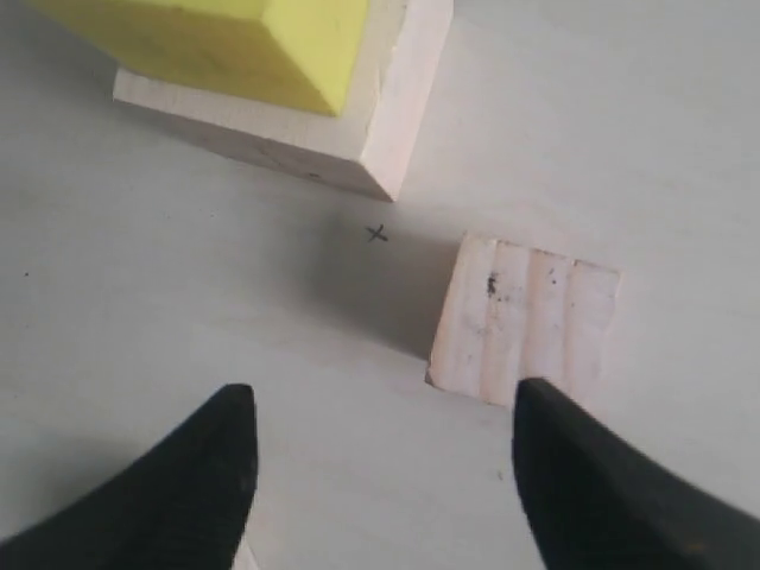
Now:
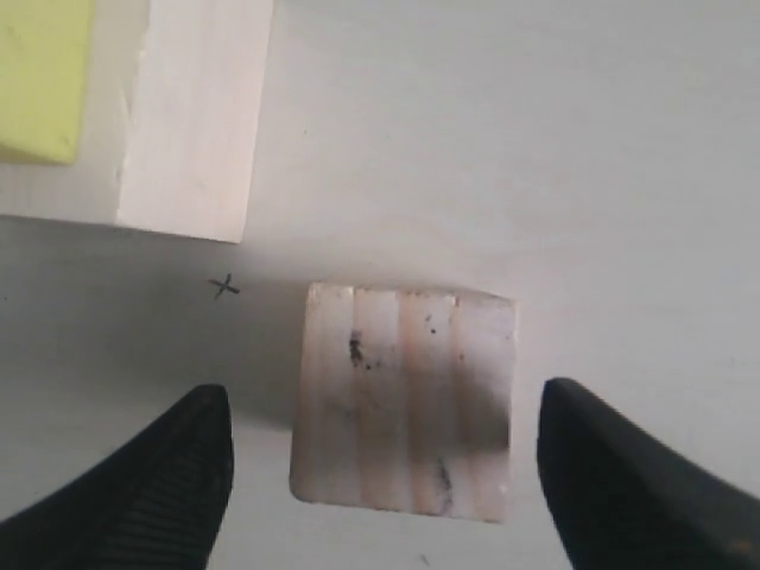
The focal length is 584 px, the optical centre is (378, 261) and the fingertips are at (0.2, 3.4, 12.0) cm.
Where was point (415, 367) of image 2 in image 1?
[535, 306]
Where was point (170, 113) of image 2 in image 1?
[395, 93]
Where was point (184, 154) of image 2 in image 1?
[392, 124]
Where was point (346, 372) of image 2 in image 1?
[482, 300]
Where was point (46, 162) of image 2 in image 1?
[325, 112]
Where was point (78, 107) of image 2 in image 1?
[349, 80]
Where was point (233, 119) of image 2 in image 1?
[415, 104]
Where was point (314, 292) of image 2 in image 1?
[467, 238]
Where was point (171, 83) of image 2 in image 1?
[400, 72]
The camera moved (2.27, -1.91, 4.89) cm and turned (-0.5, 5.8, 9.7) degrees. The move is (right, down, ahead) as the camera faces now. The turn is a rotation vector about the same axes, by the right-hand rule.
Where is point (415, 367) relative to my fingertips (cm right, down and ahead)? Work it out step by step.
In image 1: (535, 306)
Lens distortion: small
With the camera's turn undone = (535, 306) rotated by (0.5, -5.8, -9.7) degrees = (478, 278)
Disparity in y = 278 - 367 = -89 px
Pixels from centre = 278 - 261 = 17 px
Depth = (focal length × move down - pixels from centre × move ahead) / disparity = (584 × (-1.91) - 17 × 4.89) / (-89) = (-1115.44 - 83.13) / (-89) = -1198.57 / (-89) = 13.5 cm
Right of the camera = (x - centre x) × depth / focal length = (415 - 378) × 13.5 / 584 = 0.9 cm
Down from the camera = (y - centre y) × depth / focal length = (367 - 261) × 13.5 / 584 = 2.5 cm
Offset = (right, down, depth) - fingertips = (0.9, 2.5, 13.5) - (0.2, 3.4, 12.0) = (0.7, -0.9, 1.5) cm
Between the fingers? no
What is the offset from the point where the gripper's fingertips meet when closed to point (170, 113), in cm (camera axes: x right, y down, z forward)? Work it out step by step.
In image 1: (395, 93)
Lens distortion: small
With the camera's turn undone = (395, 93) rotated by (0.5, -5.8, -9.7) degrees = (307, 91)
Disparity in x = 307 - 170 = 137 px
Pixels from centre = 307 - 378 = -71 px
Depth = (focal length × move right - pixels from centre × move ahead) / disparity = (584 × 2.27 - (-71) × 4.89) / 137 = (1325.68 - (-347.19)) / 137 = 1672.87 / 137 = 12.2 cm
Right of the camera = (x - centre x) × depth / focal length = (170 - 378) × 12.2 / 584 = -4.3 cm
Down from the camera = (y - centre y) × depth / focal length = (113 - 261) × 12.2 / 584 = -3.1 cm
Offset = (right, down, depth) - fingertips = (-4.3, -3.1, 12.2) - (0.2, 3.4, 12.0) = (-4.5, -6.5, 0.2) cm
Between the fingers? no
